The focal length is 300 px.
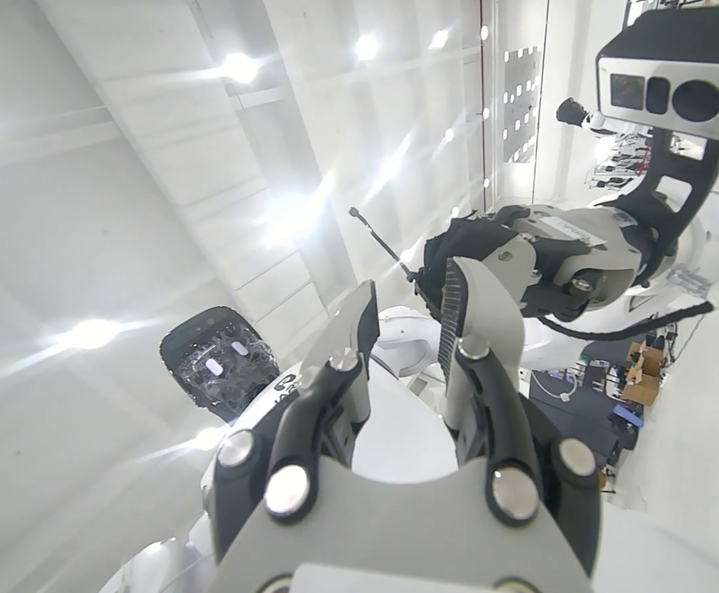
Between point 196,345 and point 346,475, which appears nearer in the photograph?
point 346,475

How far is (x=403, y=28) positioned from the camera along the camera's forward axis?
4455mm

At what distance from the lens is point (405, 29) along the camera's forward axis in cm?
450.0

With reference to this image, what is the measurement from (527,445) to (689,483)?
346.9cm

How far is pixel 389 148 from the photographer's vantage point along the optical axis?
16.430ft

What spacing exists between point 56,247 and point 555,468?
422.5 centimetres

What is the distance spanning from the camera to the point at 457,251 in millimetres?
131

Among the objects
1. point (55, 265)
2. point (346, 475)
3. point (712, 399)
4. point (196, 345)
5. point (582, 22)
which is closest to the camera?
point (346, 475)

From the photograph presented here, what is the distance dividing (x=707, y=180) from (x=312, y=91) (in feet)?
15.683

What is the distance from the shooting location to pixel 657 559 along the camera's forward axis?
0.234 meters

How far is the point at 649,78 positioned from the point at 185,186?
4.173 meters

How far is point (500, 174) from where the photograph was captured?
687.3 centimetres

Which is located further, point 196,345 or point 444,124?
point 444,124

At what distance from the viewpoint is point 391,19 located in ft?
14.130

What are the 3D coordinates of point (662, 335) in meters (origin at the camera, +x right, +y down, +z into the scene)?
(4.190, 0.550, 3.557)

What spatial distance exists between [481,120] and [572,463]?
7844 millimetres

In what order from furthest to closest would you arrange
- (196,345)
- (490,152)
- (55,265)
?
(490,152) → (55,265) → (196,345)

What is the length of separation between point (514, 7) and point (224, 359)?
7969mm

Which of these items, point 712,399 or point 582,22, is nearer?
point 712,399

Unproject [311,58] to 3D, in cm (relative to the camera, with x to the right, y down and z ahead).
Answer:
(-59.8, -310.4, 386.1)

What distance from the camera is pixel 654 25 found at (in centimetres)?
9.8

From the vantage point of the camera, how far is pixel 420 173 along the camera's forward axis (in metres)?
5.599

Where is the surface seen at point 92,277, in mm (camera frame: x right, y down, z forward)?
(-2587, -214, 3443)
